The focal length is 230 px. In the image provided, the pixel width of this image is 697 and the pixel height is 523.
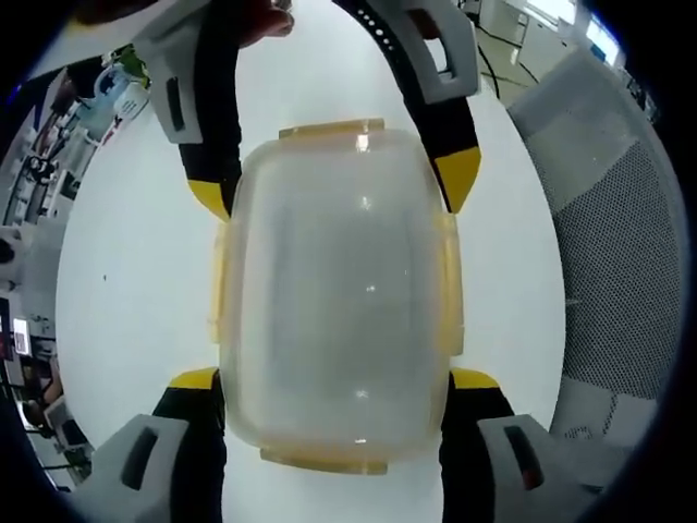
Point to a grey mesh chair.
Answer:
(621, 262)

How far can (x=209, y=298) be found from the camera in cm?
18.2

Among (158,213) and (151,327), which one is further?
(158,213)

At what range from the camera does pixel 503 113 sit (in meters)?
0.185

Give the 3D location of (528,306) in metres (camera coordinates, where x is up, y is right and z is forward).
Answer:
(-0.035, 0.152, 0.140)

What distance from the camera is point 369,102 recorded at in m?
0.208

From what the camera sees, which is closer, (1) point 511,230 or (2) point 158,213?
(1) point 511,230

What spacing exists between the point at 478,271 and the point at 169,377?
12.25 inches

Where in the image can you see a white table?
(119, 283)

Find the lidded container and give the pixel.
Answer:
(335, 295)

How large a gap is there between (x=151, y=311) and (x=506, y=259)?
357mm

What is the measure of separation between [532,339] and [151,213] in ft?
1.446

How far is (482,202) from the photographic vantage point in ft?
0.544

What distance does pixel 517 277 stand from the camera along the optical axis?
147 millimetres

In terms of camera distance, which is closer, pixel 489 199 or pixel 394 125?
pixel 489 199

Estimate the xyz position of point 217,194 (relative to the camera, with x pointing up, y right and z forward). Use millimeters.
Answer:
(37, -66, 106)

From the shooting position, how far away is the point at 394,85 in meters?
0.211

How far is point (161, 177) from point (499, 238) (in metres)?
0.412

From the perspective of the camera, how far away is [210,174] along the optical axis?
0.310 feet

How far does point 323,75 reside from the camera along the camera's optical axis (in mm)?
233
